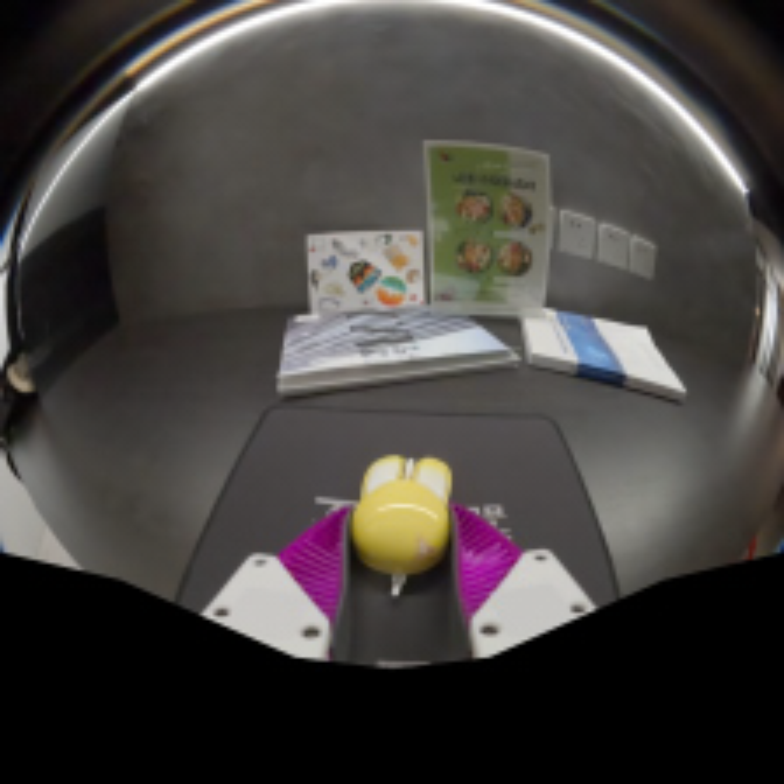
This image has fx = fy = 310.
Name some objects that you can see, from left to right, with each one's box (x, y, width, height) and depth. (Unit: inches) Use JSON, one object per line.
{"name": "black mouse pad", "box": [178, 406, 438, 259], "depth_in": 9.5}
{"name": "white book", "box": [276, 308, 246, 88], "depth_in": 15.6}
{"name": "white book", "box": [308, 231, 119, 81], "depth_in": 20.4}
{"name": "green menu sign", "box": [424, 140, 126, 175], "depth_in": 16.1}
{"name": "white book", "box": [522, 308, 164, 91], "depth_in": 16.2}
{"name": "white wall socket", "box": [560, 210, 35, 49], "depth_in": 18.3}
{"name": "white wall socket", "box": [598, 224, 32, 46], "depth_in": 18.2}

